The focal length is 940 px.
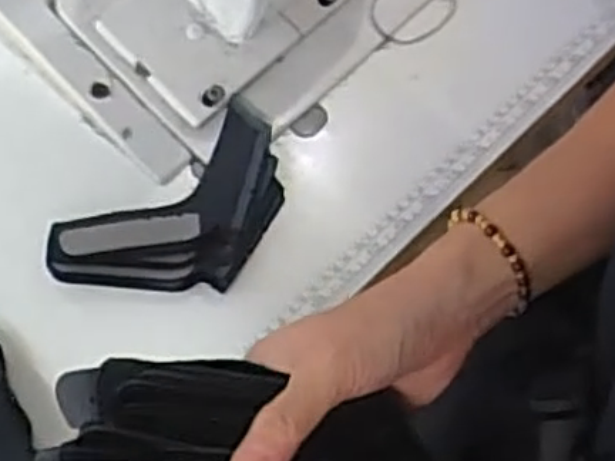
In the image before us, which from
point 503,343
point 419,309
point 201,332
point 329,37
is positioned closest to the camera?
point 419,309

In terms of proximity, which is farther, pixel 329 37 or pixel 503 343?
pixel 329 37

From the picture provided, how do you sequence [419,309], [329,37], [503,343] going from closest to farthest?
[419,309] → [503,343] → [329,37]

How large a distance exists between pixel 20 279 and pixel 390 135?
0.274 m

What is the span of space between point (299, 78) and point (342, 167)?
7.2cm

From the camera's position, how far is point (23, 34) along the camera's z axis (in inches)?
26.56

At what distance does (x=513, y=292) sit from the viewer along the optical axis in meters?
0.396

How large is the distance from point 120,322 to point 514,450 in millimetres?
296

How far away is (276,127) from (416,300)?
315 millimetres

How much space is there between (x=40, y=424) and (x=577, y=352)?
34.6cm

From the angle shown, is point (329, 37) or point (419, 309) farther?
point (329, 37)

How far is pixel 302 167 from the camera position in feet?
2.158

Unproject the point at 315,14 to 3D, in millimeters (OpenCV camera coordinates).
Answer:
(6, -156, 688)

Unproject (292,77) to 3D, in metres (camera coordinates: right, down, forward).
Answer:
(-0.011, -0.109, 0.674)

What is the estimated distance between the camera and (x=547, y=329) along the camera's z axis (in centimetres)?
41.5

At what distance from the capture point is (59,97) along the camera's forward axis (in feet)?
2.228

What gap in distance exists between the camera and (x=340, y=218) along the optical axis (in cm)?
64.5

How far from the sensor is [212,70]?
66.5 centimetres

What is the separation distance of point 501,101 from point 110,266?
304 mm

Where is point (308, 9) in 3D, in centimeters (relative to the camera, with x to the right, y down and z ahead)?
(0.0, -15.9, 68.5)

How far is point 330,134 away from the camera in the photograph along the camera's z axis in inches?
26.43

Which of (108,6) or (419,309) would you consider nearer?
(419,309)

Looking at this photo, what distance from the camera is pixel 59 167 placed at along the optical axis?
0.661 meters
